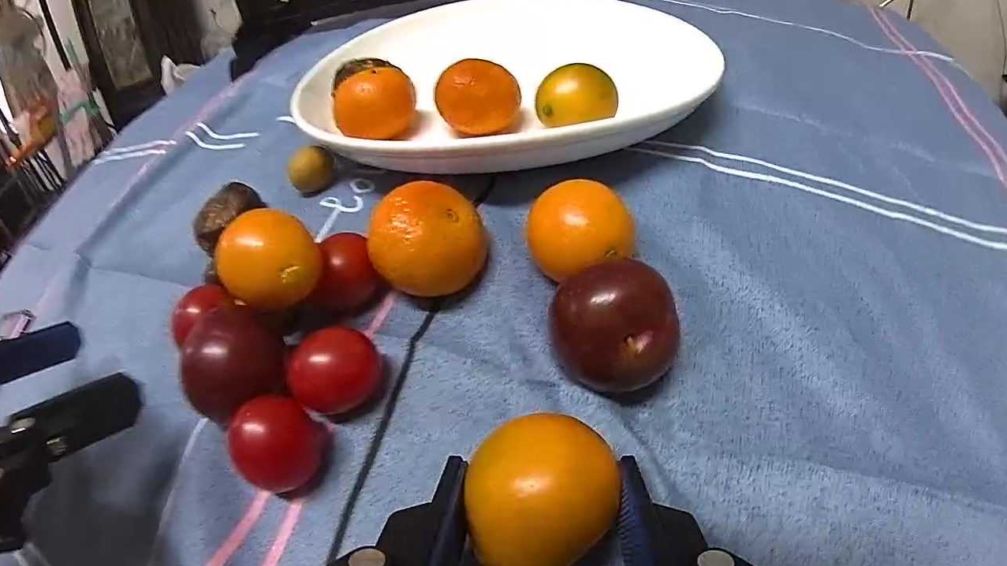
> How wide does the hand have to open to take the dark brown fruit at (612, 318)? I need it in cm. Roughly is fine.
About 3 centimetres.
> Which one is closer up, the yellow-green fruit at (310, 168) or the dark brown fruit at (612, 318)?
The dark brown fruit.
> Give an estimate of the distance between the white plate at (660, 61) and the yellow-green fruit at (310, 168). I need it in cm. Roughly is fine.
About 22 centimetres.
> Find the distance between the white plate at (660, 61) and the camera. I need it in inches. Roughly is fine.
About 10 inches.
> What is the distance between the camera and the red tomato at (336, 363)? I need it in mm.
About 137 millimetres.
